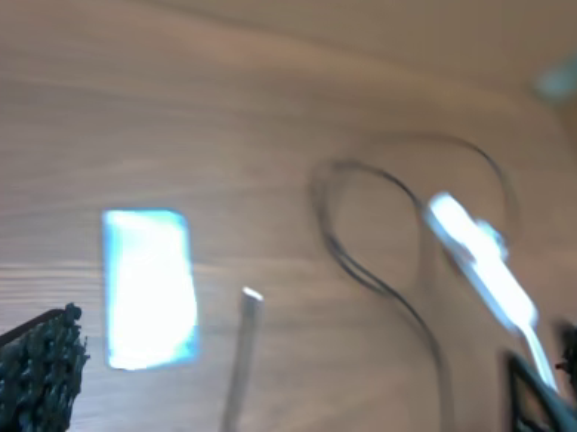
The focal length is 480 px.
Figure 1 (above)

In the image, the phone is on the left.
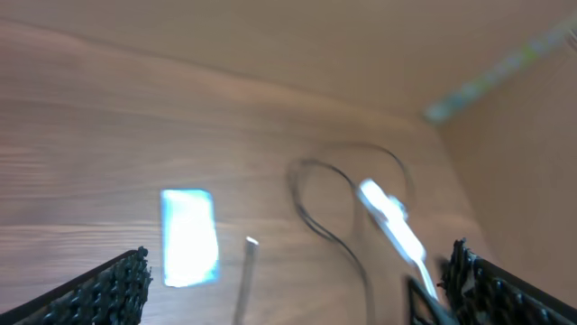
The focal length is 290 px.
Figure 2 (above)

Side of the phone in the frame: left.
